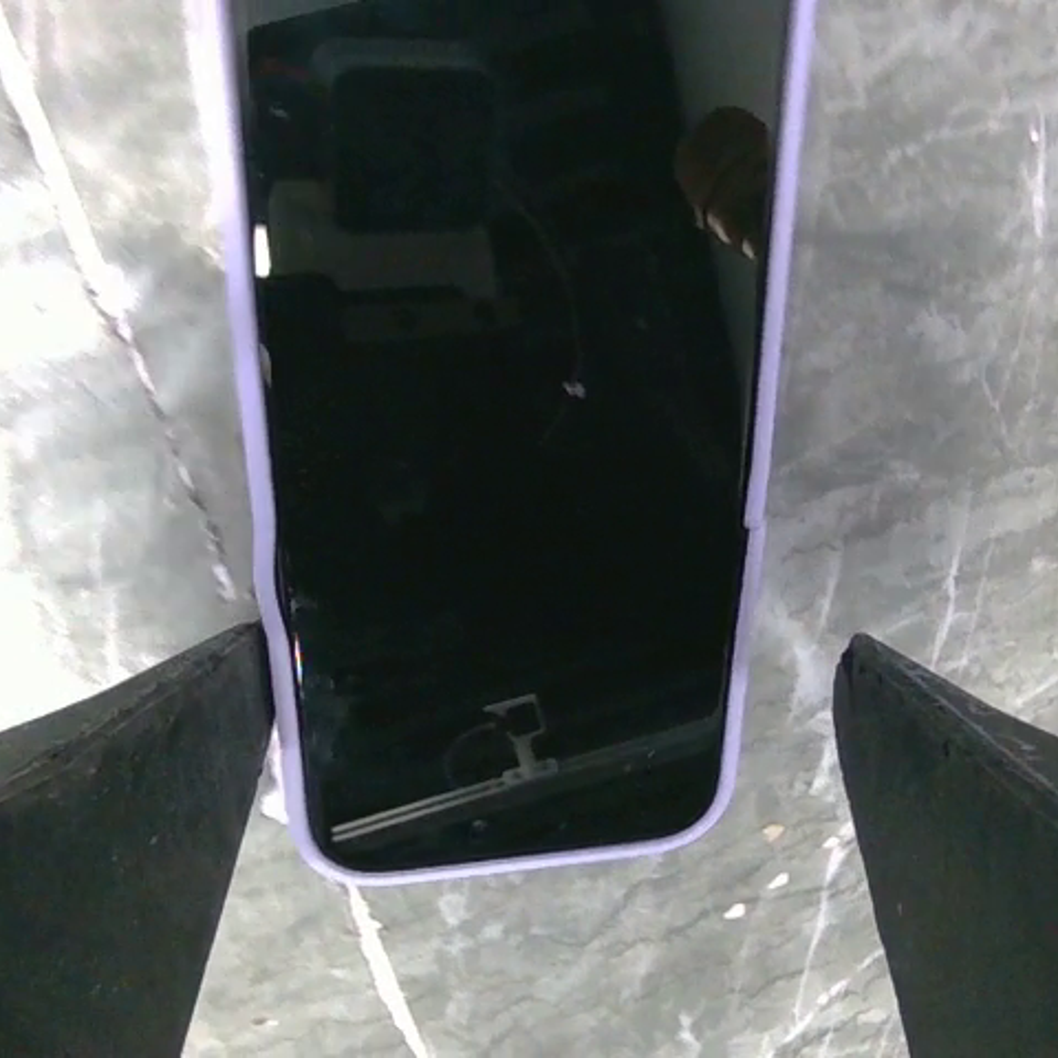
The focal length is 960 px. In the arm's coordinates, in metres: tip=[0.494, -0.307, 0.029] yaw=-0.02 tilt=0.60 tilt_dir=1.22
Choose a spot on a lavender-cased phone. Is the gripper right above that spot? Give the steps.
Lavender-cased phone: at (702, 65)
Where the gripper would land: (549, 636)
Gap right in the picture ≈ 0.020 m
Gap up in the picture ≈ 0.083 m
Picture right, in the arm's axes = (cos(yaw), sin(yaw)) = (cos(-0.02), sin(-0.02)) = (1.000, -0.020)
Picture up, in the arm's axes = (-sin(yaw), cos(yaw)) = (0.020, 1.000)
Move = gap right · picture right + gap up · picture up = 0.020 · (1.000, -0.020) + 0.083 · (0.020, 1.000) = (0.022, 0.083) m
Target = tip + move = (0.494, -0.307) + (0.022, 0.083) = (0.516, -0.224) m
Length of the move = √(0.022² + 0.083²) = 0.086 m
Lined up (within 0.02 m)? 0.086 ≥ 0.02, so no
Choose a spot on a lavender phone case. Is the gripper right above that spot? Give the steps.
Lavender phone case: at (214, 120)
Where the gripper would land: (549, 636)
Gap right in the picture ≈ -0.044 m
Gap up in the picture ≈ 0.076 m
Picture right, in the arm's axes = (cos(yaw), sin(yaw)) = (cos(-0.02), sin(-0.02)) = (1.000, -0.020)
Picture up, in the arm's axes = (-sin(yaw), cos(yaw)) = (0.020, 1.000)
Move = gap right · picture right + gap up · picture up = -0.044 · (1.000, -0.020) + 0.076 · (0.020, 1.000) = (-0.042, 0.077) m
Target = tip + move = (0.494, -0.307) + (-0.042, 0.077) = (0.452, -0.230) m
Length of the move = √((-0.042)² + 0.077²) = 0.088 m
Lined up (within 0.02 m)? 0.088 ≥ 0.02, so no
